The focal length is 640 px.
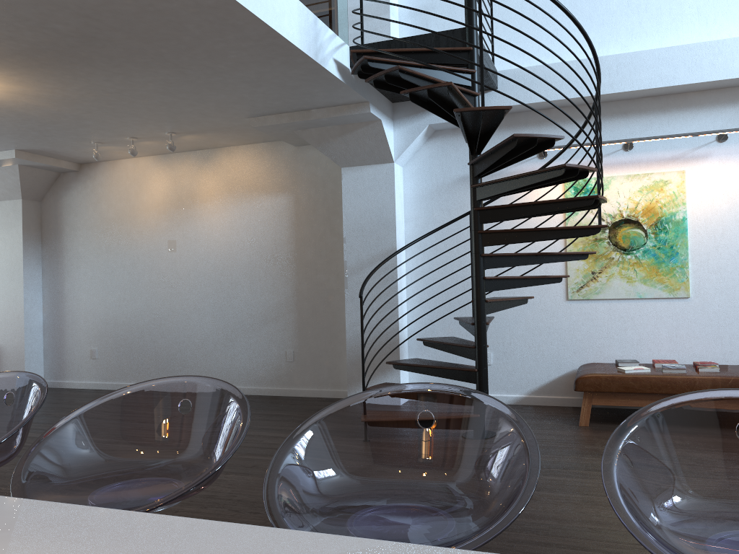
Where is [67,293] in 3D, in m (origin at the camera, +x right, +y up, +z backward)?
(-4.06, -0.23, -8.61)

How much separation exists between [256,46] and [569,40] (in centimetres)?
341

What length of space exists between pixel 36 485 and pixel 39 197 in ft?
27.4

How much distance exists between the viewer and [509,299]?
5519 millimetres

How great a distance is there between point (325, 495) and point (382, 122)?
544 centimetres

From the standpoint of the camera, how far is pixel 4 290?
8598mm

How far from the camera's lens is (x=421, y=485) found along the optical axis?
1.38m

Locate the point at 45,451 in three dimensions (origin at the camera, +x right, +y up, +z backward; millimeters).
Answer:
(-762, -410, -1506)

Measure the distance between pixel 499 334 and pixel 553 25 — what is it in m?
3.18

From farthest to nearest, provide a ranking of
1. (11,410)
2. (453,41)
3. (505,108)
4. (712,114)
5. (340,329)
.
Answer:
(340,329), (712,114), (453,41), (505,108), (11,410)

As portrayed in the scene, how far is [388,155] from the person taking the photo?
6.66 meters

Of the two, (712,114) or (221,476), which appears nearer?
(221,476)

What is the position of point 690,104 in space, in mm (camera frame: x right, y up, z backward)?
(3018, 1619, -6020)

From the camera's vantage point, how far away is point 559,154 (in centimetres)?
572

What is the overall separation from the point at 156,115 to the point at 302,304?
2578mm

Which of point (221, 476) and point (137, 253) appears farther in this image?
point (137, 253)

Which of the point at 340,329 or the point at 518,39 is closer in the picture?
the point at 518,39

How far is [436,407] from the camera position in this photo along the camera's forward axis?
4.66 feet

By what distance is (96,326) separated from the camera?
8436 mm

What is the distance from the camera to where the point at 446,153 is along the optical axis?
22.4 ft

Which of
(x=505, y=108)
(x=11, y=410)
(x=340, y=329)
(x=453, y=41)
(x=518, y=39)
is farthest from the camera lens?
(x=340, y=329)

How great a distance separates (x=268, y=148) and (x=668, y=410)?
22.3 feet

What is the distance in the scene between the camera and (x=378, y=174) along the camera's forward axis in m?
6.77
